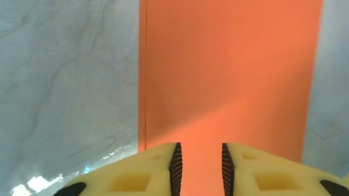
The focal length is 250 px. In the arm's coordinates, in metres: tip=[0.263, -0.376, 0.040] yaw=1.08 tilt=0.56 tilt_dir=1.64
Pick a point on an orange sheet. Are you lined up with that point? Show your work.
Orange sheet: at (235, 35)
Where the gripper would land: (178, 132)
Offset right in the image: about 0.028 m
Offset up in the image: about 0.042 m
Image right, in the arm's axes = (cos(yaw), sin(yaw)) = (cos(1.08), sin(1.08)) = (0.471, 0.882)
Image up, in the arm's axes = (-sin(yaw), cos(yaw)) = (-0.882, 0.471)
Move = offset right * image right + offset up * image up = 0.028 * (0.471, 0.882) + 0.042 * (-0.882, 0.471) = (-0.024, 0.044) m
Target = tip + move = (0.263, -0.376) + (-0.024, 0.044) = (0.239, -0.332) m
Distance to move = sqrt((-0.024)^2 + 0.044^2) = 0.050 m
Lined up (within 0.02 m)? 0.050 >= 0.02, so no
